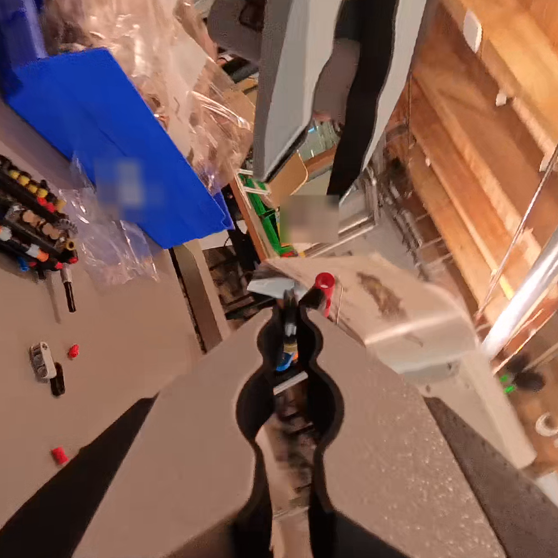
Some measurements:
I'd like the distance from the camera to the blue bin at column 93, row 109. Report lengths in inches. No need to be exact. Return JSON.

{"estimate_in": 17}

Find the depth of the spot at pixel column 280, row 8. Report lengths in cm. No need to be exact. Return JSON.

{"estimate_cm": 17}

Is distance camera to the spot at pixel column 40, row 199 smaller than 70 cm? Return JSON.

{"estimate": true}

